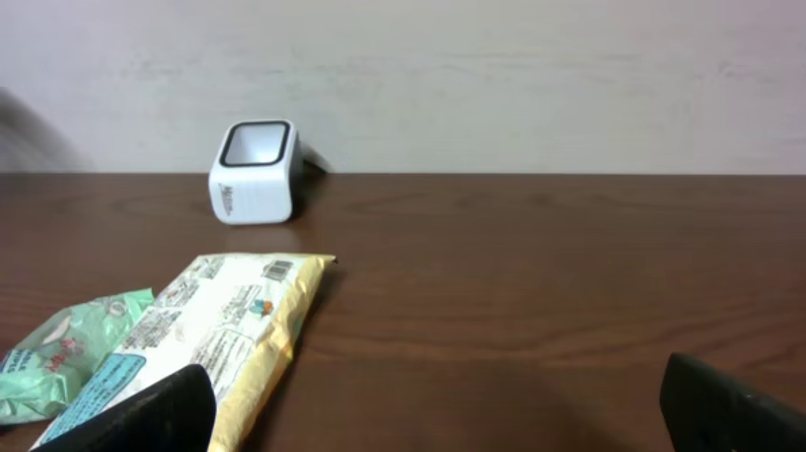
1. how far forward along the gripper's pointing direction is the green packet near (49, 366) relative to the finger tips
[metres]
Something like 0.143 metres.
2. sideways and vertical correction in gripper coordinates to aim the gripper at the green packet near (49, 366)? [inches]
It's 9.4 inches left and 4.5 inches down.
